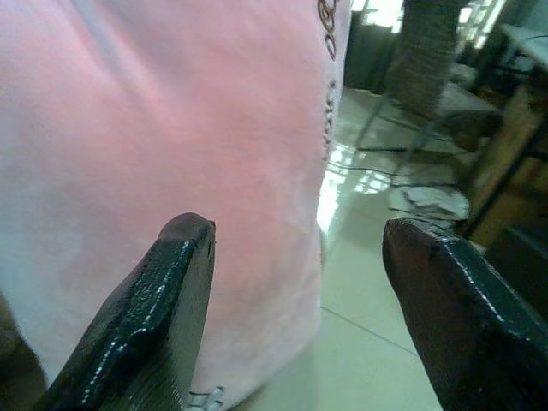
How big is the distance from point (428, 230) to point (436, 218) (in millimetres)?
1314

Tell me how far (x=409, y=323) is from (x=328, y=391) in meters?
0.91

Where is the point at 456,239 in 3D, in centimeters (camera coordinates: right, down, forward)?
(4.0, 0.8, 7.6)

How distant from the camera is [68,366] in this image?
0.06 meters

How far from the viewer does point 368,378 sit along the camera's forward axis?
897mm

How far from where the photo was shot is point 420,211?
1.28 metres

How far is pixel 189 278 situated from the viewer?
0.232 feet

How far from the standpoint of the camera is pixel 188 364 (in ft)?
0.25

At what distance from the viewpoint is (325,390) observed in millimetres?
876

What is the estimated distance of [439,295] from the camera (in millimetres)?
72

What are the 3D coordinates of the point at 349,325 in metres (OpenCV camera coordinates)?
(0.212, 0.341, 0.967)

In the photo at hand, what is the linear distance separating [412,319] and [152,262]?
64 mm

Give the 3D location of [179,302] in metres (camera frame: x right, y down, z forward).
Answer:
(-0.017, 0.018, 0.064)

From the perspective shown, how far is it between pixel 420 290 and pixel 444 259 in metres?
0.01

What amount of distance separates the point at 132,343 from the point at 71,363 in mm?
12

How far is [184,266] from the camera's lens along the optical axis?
6.9 centimetres

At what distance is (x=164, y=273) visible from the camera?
67 millimetres
